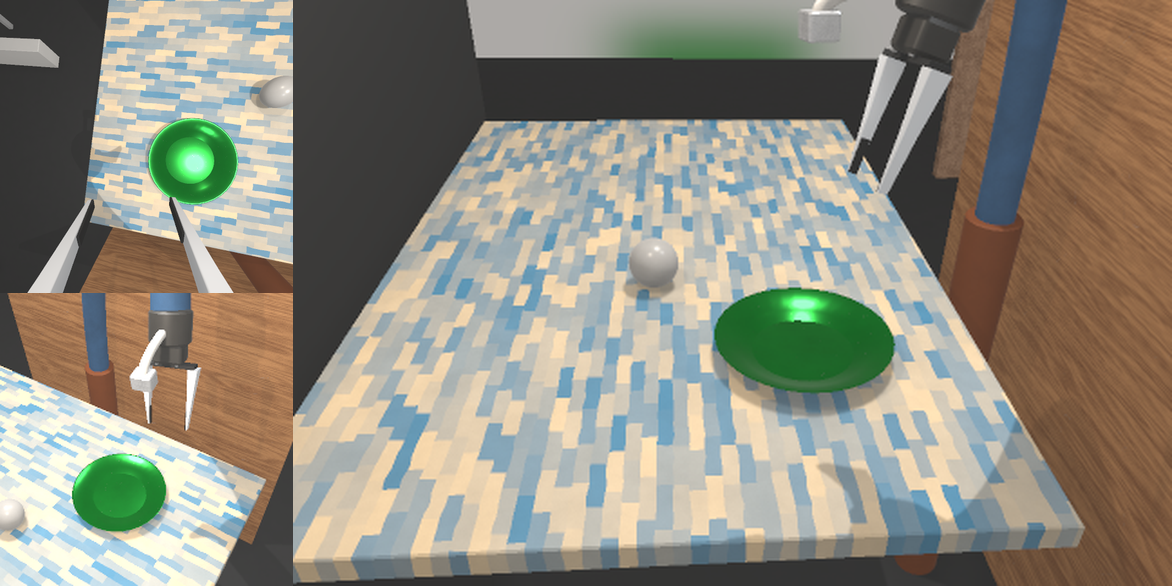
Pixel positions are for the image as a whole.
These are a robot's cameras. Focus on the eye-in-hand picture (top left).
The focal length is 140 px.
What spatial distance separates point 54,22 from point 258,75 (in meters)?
1.703

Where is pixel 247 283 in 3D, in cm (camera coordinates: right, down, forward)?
(42.8, 58.8, 63.2)

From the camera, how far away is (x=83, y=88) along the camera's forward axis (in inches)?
47.78

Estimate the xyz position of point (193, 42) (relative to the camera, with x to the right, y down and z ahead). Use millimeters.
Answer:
(118, -270, 373)

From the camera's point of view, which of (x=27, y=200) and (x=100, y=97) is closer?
(x=100, y=97)

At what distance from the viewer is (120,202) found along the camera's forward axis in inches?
15.25

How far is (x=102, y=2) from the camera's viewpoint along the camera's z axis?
47.11 inches

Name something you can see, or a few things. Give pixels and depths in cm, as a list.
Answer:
- ball [280, 91]: 30.6 cm
- plate [193, 161]: 37.2 cm

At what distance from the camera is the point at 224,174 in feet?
1.170

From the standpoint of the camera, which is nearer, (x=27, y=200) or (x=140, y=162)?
(x=140, y=162)

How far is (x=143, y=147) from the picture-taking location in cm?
38.3

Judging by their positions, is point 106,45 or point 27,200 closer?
point 106,45

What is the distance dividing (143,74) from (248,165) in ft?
1.176

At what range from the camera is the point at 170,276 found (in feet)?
1.958

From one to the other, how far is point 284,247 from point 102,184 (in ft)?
1.581

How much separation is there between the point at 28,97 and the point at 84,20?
34.10 inches

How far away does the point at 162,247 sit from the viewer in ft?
2.484

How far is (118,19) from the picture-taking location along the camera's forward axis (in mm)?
382
